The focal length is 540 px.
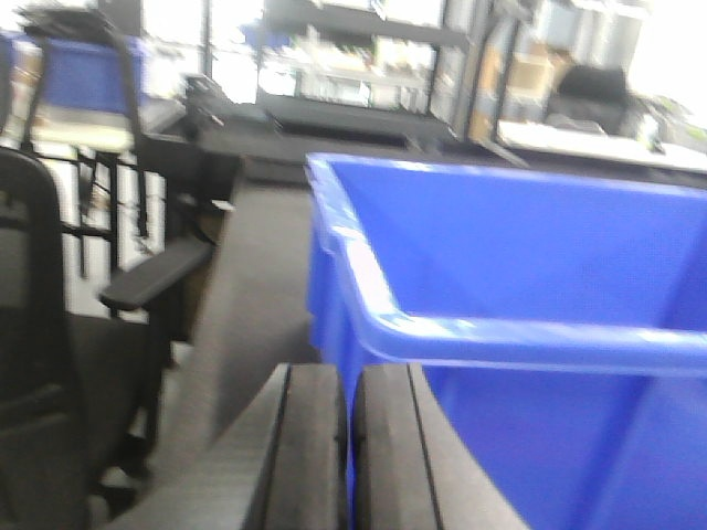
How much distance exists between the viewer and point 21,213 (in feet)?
1.983

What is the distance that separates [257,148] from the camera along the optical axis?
3.699ft

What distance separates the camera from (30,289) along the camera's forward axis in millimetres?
669

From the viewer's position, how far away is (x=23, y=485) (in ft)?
2.583

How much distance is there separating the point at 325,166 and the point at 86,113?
3.961 feet

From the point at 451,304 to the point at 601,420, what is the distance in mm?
302

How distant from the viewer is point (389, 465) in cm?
7.8

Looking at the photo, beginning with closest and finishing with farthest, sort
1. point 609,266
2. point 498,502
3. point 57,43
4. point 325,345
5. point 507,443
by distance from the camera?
point 498,502 < point 507,443 < point 325,345 < point 609,266 < point 57,43

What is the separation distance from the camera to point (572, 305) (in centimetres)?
59.8

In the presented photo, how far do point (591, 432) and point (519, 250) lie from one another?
12.19 inches

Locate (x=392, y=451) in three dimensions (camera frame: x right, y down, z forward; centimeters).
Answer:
(0.8, 3.1, 8.1)

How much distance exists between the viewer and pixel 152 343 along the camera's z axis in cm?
97.8

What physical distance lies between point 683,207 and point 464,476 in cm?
61.6

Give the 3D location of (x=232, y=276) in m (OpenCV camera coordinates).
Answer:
(-0.134, 0.045, 0.685)

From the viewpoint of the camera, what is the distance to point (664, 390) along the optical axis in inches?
10.55

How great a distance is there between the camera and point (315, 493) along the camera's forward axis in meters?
0.074

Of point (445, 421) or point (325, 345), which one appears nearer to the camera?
point (445, 421)

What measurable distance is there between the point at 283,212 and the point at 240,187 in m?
0.169

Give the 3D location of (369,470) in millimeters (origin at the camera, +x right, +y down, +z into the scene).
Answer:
(4, 33, 78)

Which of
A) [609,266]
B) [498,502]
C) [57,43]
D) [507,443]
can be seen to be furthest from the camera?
[57,43]

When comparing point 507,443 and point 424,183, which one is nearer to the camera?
point 507,443

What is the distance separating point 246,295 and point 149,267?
39.6 centimetres
